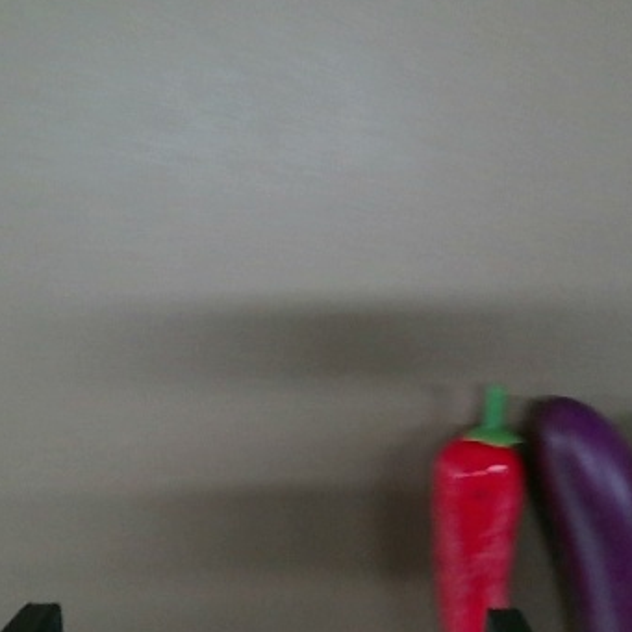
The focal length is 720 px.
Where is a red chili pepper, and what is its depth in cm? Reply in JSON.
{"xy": [477, 505], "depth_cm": 26.7}
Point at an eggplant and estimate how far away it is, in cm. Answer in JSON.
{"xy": [621, 564], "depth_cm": 26.8}
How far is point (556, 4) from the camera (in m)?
0.26
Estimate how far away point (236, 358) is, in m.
0.28
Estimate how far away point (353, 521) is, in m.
0.29
